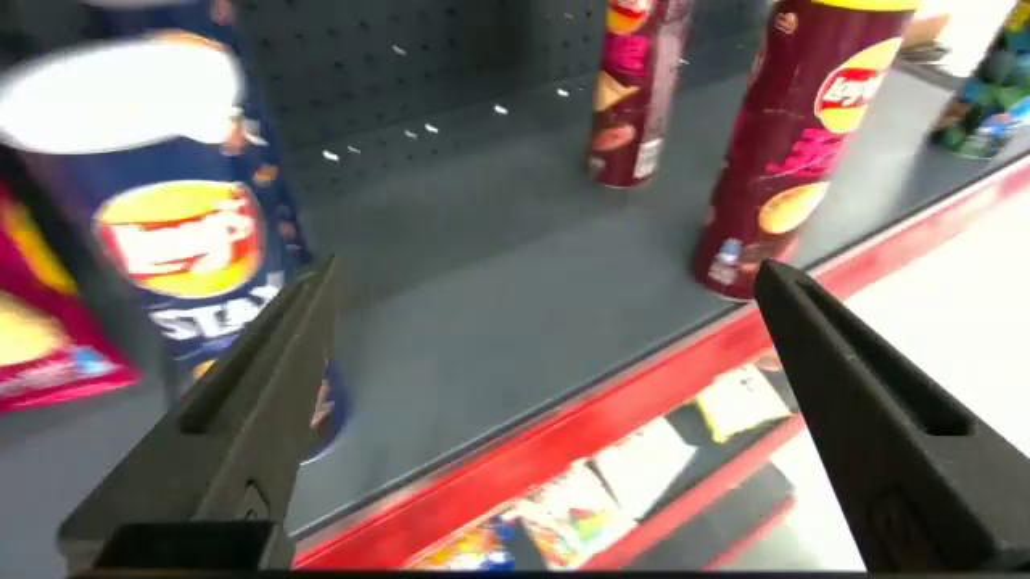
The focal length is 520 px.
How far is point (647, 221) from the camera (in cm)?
44.7
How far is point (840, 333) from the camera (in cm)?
10.1
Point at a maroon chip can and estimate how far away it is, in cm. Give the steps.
Location: (646, 34)
Endpoints: (598, 85), (671, 96)
Apparent span = √((671 − 598)² + (96 − 85)²) = 74 px
Actual span ≈ 6.1 cm
Distance from the camera = focal length × actual span ÷ apparent span = 520 × 6.1 ÷ 74 = 42.9 cm
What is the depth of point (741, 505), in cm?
107.4
